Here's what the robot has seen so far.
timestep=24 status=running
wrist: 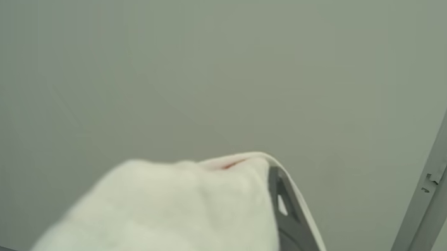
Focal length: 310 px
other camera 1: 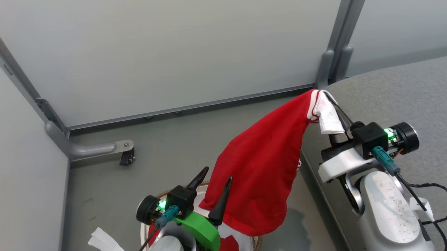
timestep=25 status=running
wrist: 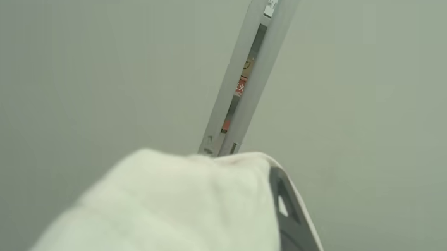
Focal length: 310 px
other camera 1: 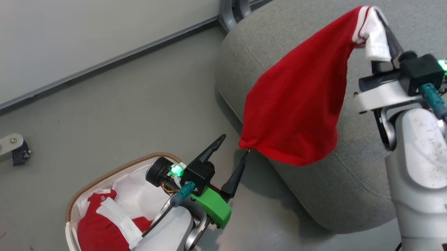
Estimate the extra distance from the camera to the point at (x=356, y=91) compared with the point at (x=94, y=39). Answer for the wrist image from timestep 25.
approximately 16.3 cm
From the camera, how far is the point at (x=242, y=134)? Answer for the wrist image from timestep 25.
approximately 66.6 cm
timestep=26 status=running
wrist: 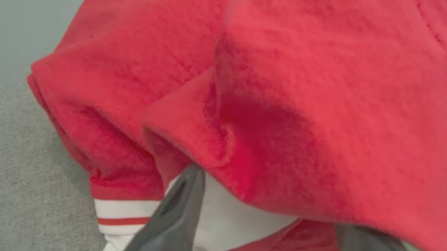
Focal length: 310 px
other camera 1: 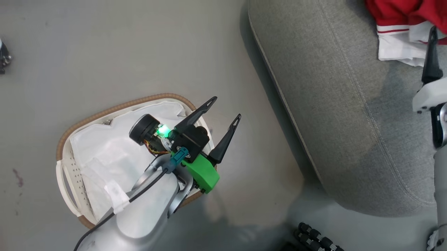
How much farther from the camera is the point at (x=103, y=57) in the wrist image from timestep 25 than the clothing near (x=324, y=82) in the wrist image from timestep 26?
46.9 cm
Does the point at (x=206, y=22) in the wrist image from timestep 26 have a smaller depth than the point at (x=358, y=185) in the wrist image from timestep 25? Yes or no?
yes
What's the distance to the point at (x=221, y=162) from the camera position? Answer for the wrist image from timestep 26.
approximately 9.3 cm
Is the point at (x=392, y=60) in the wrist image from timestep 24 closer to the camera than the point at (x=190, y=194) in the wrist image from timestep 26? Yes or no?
no
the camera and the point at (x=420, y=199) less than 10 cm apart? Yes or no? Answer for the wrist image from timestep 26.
yes
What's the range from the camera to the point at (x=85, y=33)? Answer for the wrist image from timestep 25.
approximately 53.3 cm
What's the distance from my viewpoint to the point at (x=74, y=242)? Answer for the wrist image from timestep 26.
approximately 15.9 cm
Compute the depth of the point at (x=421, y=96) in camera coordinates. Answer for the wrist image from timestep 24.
approximately 53.8 cm
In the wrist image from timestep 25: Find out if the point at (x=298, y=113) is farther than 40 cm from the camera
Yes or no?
yes
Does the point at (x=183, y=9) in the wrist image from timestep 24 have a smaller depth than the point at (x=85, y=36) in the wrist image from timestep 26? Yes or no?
no
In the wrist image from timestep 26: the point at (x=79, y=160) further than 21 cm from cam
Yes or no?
no
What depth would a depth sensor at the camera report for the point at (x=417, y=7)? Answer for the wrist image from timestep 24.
approximately 51.0 cm
